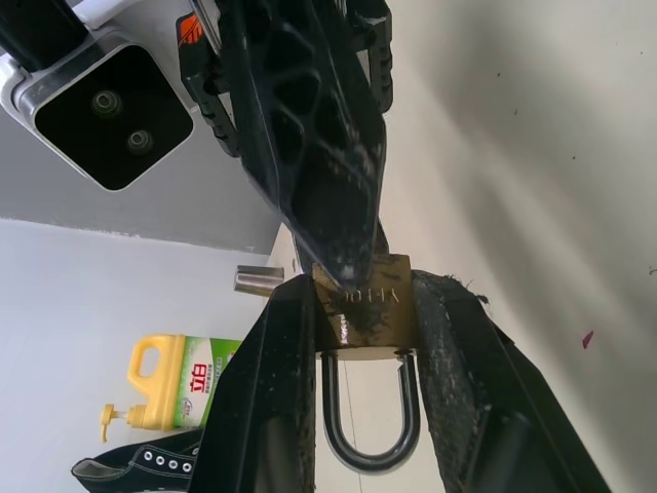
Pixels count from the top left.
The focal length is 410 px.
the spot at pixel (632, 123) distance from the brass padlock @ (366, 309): 11.8 centimeters
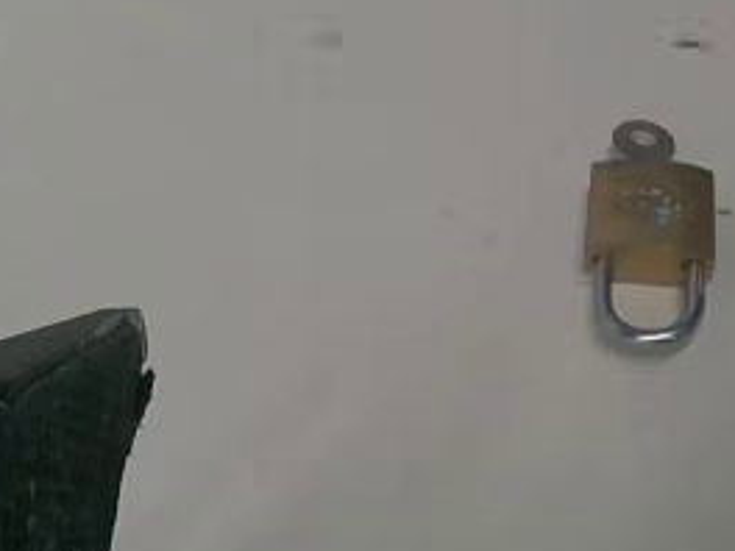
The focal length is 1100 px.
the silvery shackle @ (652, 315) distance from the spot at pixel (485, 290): 3.0 centimeters
